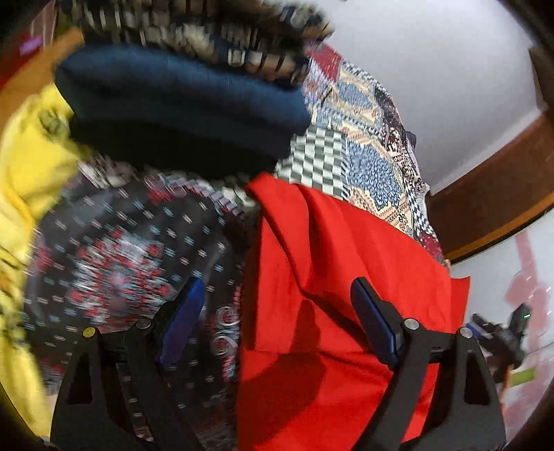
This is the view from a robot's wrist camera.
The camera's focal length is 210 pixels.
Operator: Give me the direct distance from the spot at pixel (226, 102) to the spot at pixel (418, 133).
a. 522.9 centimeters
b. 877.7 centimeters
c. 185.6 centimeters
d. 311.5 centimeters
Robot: c. 185.6 centimeters
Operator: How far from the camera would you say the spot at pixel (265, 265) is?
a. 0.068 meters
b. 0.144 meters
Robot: b. 0.144 meters
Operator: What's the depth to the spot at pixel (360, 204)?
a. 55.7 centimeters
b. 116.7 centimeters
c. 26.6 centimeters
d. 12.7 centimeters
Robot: c. 26.6 centimeters
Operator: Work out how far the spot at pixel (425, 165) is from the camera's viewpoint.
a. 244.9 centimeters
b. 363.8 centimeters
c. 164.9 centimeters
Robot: c. 164.9 centimeters
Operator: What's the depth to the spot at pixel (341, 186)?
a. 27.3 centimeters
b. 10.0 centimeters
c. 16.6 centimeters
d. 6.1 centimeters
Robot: a. 27.3 centimeters
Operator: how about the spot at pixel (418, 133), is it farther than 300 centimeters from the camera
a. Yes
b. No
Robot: b. No
